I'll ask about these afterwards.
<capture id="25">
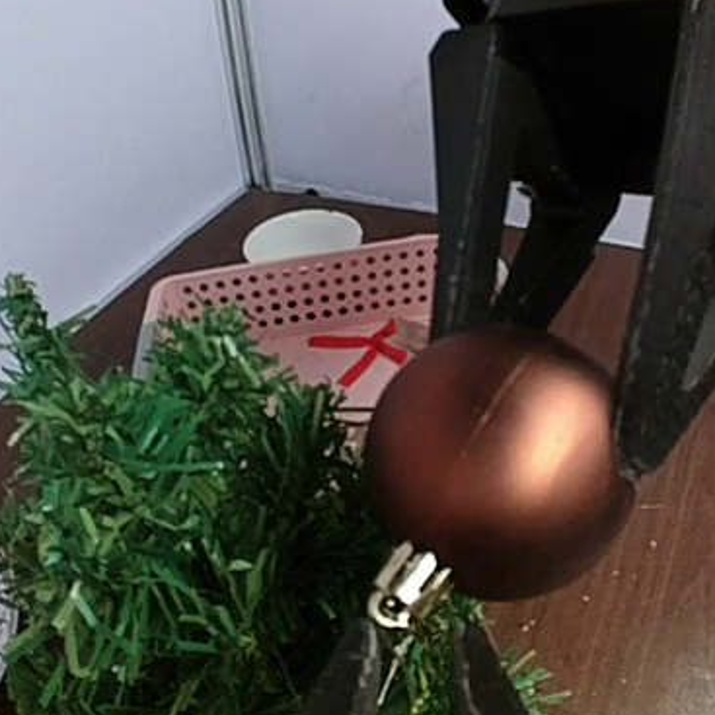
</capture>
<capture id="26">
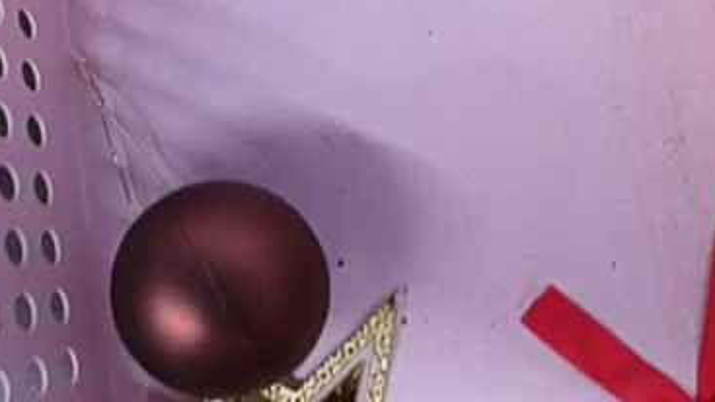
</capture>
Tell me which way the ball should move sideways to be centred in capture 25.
Left
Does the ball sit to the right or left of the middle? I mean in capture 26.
Left
